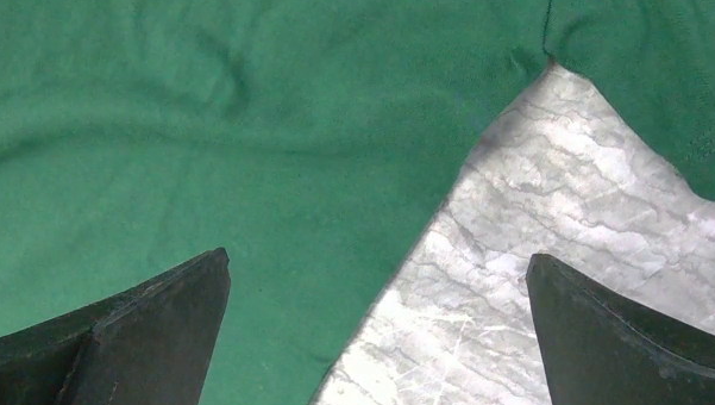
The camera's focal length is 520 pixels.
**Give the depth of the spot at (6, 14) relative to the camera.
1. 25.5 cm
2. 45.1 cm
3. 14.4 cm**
1

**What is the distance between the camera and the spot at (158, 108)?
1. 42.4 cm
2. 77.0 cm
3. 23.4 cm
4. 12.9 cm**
3

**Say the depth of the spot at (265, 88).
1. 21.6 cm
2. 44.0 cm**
1

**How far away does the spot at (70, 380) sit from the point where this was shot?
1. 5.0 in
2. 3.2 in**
2

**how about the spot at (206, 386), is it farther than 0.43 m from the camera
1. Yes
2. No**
2

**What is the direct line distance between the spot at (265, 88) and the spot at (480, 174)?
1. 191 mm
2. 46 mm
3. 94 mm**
3

